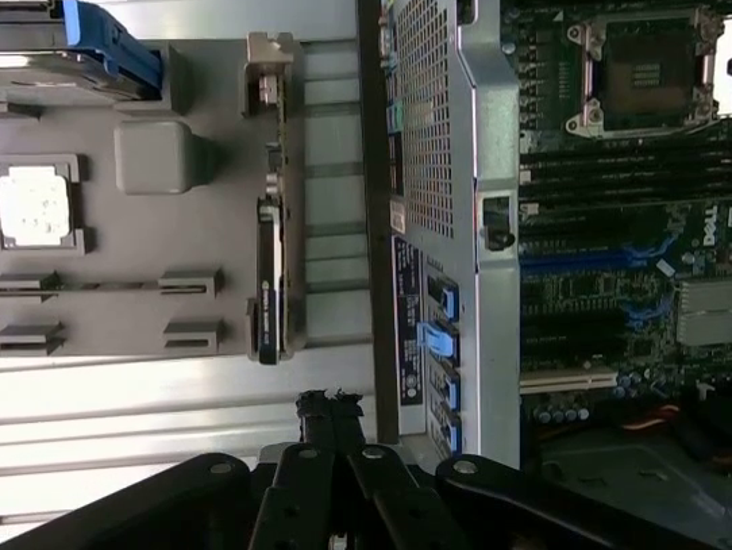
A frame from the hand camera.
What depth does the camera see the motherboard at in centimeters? The distance from the camera to the motherboard is 32.3 centimeters.
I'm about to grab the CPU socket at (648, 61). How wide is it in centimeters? The real width of the CPU socket at (648, 61) is roughly 8.0 centimeters.
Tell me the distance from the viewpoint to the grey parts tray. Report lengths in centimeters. The grey parts tray has a depth from the camera of 35.5 centimeters.
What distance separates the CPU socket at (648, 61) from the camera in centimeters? From the lens, the CPU socket at (648, 61) is about 32.8 centimeters away.
